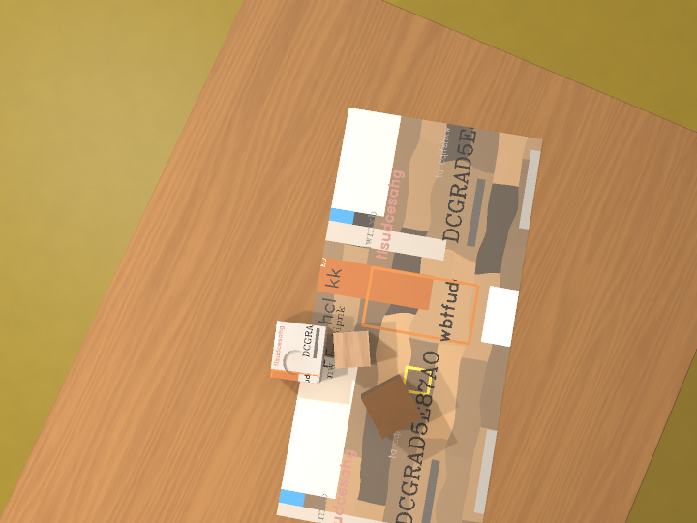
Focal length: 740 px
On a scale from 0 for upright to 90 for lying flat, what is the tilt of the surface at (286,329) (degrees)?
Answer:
90
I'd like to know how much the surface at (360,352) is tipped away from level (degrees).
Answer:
0
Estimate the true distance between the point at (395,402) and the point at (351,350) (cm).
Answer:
8.5
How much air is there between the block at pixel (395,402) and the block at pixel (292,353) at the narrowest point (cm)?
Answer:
5.5
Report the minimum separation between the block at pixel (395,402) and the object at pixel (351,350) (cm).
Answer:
2.8
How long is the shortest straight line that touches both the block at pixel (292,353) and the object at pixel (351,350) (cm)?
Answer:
0.9
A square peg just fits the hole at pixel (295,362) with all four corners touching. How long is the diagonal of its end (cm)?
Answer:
3.1
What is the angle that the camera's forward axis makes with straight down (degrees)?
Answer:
5
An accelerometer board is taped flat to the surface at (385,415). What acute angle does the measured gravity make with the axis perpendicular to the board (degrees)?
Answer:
0
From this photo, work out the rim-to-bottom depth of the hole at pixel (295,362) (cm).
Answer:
0.4
